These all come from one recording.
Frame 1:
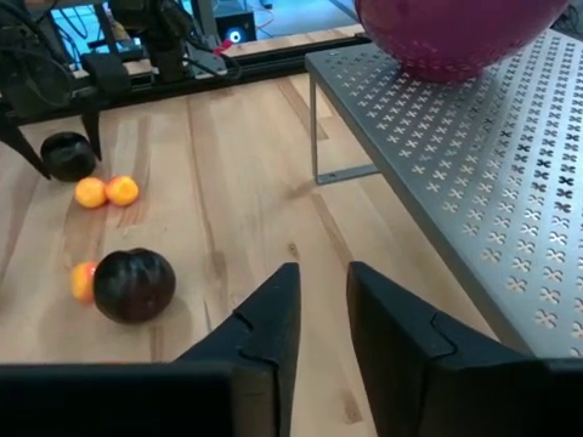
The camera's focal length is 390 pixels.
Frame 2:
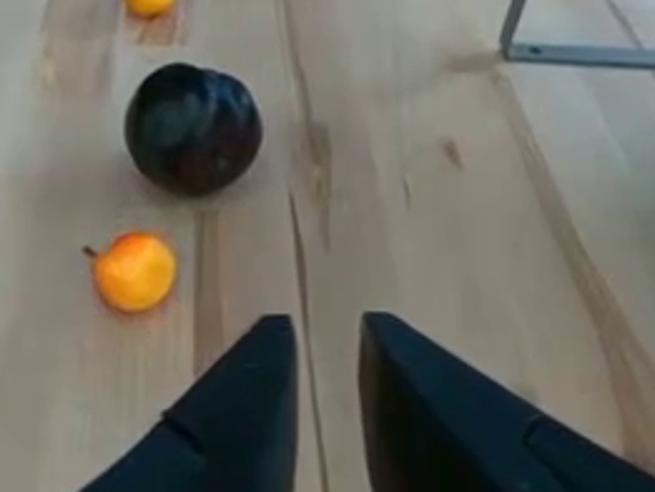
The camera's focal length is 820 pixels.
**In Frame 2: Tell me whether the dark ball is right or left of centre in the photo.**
left

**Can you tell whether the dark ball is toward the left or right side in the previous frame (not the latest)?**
left

